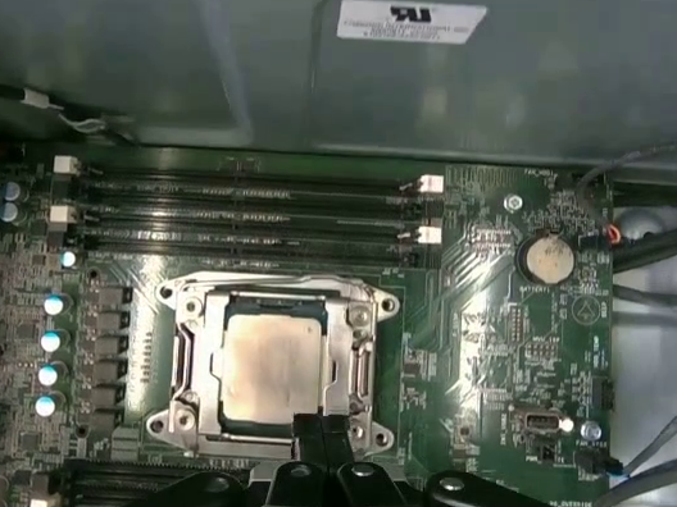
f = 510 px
To reach the horizontal middle of the picture, the coin battery must slide left.
In this picture, the coin battery is positioned, with respect to the cpu cover at pixel [360, 371], to the right.
The vertical direction in the picture that takes the coin battery to the cpu cover at pixel [360, 371] is down.
